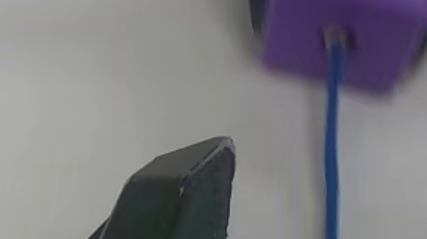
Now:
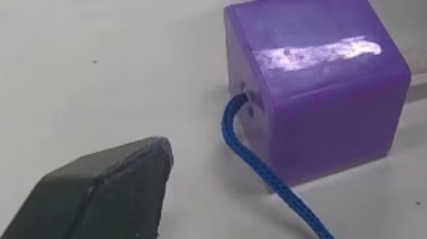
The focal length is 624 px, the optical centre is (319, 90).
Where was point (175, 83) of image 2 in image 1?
out of view
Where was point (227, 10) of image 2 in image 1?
moved
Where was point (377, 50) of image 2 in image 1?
moved
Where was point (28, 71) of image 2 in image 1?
out of view
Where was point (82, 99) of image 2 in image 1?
out of view
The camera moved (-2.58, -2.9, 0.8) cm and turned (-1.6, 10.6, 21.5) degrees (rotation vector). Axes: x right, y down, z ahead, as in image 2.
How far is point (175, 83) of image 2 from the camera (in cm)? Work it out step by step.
Match in image 1: out of view, so can't triangulate
Depth ≈ 14.7 cm
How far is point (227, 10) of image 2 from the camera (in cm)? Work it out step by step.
Match in image 1: it moved, so can't triangulate
Depth ≈ 12.7 cm
